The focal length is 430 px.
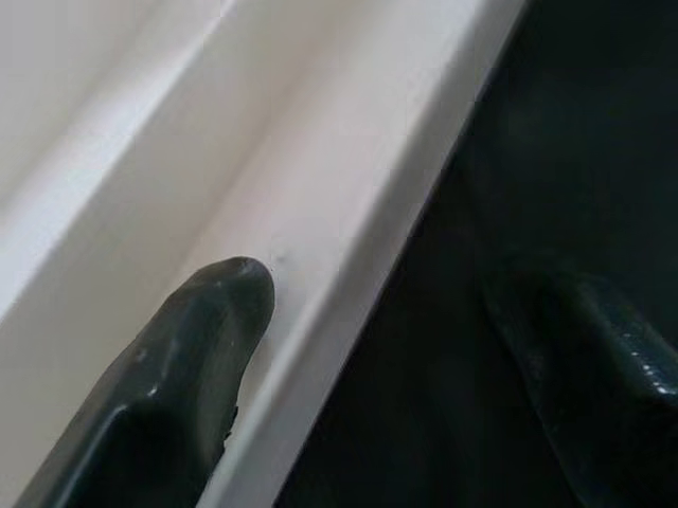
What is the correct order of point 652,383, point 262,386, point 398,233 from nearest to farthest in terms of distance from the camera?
point 652,383
point 262,386
point 398,233

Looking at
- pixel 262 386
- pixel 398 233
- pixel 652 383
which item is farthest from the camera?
pixel 398 233

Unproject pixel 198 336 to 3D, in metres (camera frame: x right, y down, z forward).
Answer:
(-0.021, 0.012, 0.064)

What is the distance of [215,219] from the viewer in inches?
4.85

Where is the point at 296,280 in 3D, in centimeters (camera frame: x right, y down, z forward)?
(-1.0, 0.6, 9.8)

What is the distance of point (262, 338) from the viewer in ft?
0.28

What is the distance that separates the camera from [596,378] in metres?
0.06

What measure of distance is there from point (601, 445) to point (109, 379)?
71mm

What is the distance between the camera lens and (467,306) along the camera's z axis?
0.322ft

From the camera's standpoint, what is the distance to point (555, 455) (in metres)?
0.08

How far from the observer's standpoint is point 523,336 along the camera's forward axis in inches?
3.16

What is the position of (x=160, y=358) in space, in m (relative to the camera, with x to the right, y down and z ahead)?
(-0.025, 0.014, 0.059)

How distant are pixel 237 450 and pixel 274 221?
0.192 feet

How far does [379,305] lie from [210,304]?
1.82 inches

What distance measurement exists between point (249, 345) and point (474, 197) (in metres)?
0.07

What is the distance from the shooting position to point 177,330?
0.206 feet

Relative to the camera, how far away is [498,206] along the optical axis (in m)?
0.11

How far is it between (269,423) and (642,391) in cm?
5.8

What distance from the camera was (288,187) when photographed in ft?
0.39

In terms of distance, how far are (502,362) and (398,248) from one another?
3.5 cm

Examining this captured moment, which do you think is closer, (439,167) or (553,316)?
(553,316)

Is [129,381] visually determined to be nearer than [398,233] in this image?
Yes

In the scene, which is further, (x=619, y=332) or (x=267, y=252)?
(x=267, y=252)
